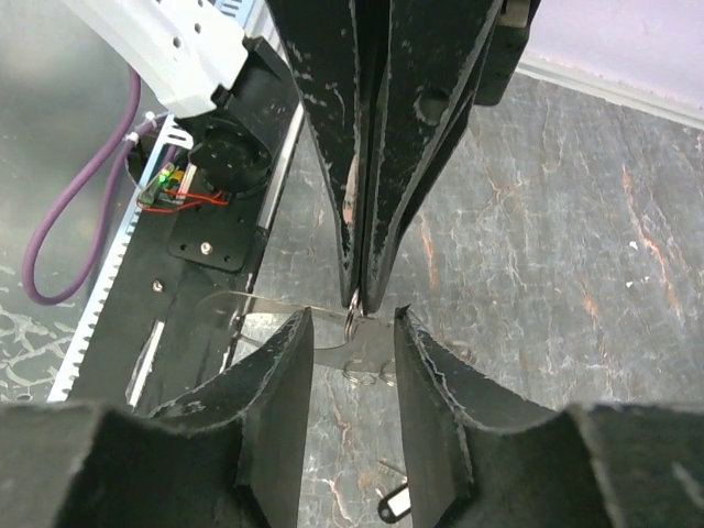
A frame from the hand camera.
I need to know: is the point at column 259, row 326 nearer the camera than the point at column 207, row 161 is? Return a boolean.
False
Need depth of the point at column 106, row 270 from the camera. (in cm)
41.8 centimetres
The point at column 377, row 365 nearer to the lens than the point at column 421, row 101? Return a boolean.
False
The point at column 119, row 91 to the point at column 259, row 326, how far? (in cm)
27.3 centimetres
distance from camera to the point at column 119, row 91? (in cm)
47.2 centimetres
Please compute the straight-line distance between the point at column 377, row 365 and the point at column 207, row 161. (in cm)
22.8 centimetres
